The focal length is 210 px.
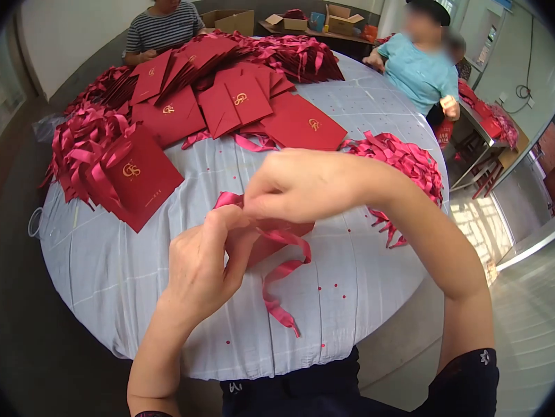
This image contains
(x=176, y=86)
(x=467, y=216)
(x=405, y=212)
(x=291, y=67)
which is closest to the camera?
(x=405, y=212)

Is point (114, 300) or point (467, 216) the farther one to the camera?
point (467, 216)

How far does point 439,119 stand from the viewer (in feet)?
4.76

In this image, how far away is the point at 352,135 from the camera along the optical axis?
475mm

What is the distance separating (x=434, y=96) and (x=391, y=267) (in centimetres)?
86.3

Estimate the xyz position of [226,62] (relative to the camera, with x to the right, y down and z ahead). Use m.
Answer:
(-0.170, -0.490, 0.582)

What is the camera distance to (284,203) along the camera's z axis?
0.16 metres

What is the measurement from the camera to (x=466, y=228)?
4.591 ft

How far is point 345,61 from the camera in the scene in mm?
781

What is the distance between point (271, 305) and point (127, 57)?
1.32m

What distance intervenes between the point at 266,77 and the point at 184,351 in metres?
0.57

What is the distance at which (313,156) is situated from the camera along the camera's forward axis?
148mm

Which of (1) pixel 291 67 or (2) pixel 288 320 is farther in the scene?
(1) pixel 291 67

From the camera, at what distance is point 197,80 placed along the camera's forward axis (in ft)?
1.52

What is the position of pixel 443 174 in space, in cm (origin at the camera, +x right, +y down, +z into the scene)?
(46.2, -9.7, 45.6)

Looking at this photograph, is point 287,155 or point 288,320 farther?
point 288,320

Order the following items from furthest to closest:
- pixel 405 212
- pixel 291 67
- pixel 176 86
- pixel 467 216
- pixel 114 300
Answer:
1. pixel 467 216
2. pixel 291 67
3. pixel 176 86
4. pixel 114 300
5. pixel 405 212

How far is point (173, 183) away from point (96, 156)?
0.549 ft

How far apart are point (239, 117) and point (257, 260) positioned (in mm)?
293

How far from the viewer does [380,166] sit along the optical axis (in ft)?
0.45

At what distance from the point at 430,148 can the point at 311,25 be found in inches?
101.02

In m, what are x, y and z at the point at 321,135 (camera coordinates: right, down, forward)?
(0.095, -0.157, 0.434)

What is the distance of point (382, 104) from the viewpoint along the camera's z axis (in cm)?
59.4
